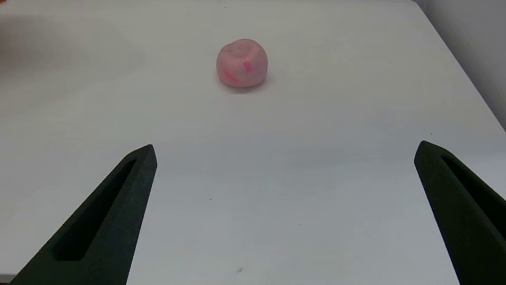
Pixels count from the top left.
The camera is separated from the pink fruit seen at (x=242, y=57) by 0.390 m.
The physical width of the pink fruit seen at (x=242, y=57) comes out to 0.059 m.
